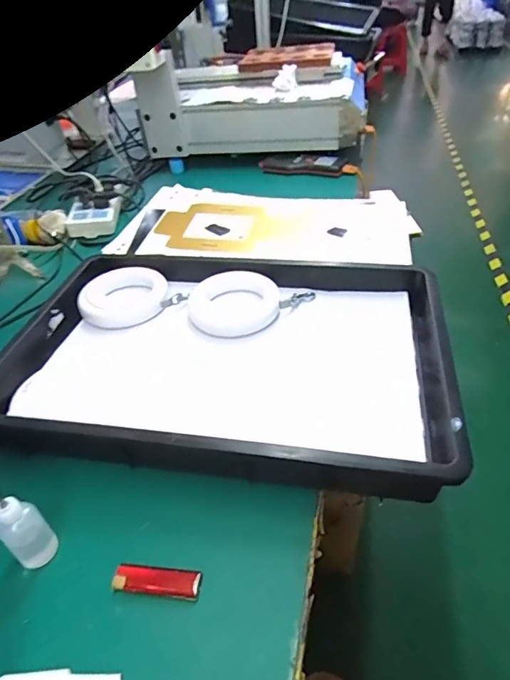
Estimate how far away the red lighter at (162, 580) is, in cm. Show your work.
Endpoints: (113, 576), (200, 587)
True span ≈ 8.0 cm
Apparent span = √((200 − 113)² + (587 − 576)²) = 88 px
Focal length ≈ 460 px
Distance from the camera = focal length × true span / apparent span = 460 × 8.0 / 88 = 41.8 cm
